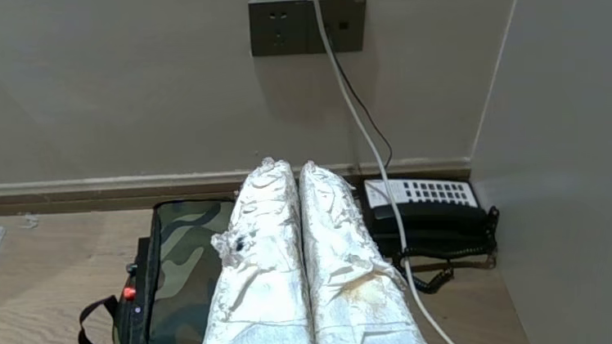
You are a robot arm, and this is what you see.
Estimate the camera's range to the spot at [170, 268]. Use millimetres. The spot at [170, 268] sits 715 mm from the camera.
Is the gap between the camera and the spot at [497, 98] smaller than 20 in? No.
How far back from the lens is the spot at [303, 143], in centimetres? From the viewpoint of this photo, the spot at [303, 143] is 99.4 cm away.
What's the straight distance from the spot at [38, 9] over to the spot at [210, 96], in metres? The spot at [210, 96] lies at a distance from the spot at [38, 9] of about 0.295 m.
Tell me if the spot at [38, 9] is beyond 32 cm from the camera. Yes.
